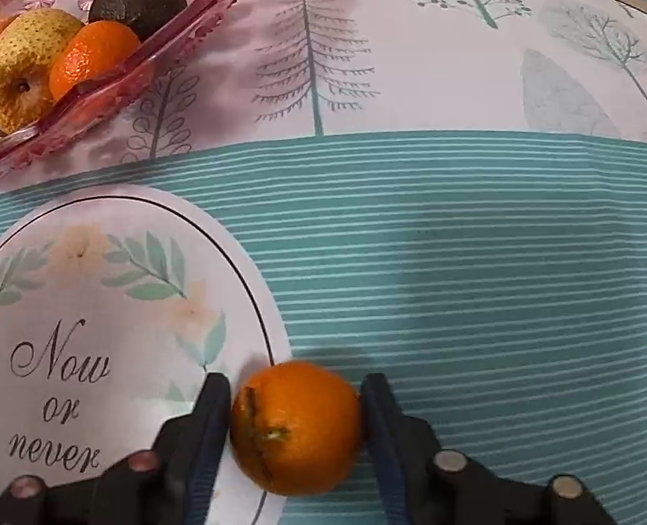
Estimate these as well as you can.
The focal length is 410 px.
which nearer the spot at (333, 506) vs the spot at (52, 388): the spot at (333, 506)
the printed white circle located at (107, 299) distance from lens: 15.0 centimeters
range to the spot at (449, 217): 15.3 centimeters
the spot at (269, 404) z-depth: 10.0 centimeters
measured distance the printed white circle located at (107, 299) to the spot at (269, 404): 9.3 centimeters
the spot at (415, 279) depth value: 14.4 centimeters
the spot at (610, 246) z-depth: 14.2 centimeters
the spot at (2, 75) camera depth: 13.1 centimeters
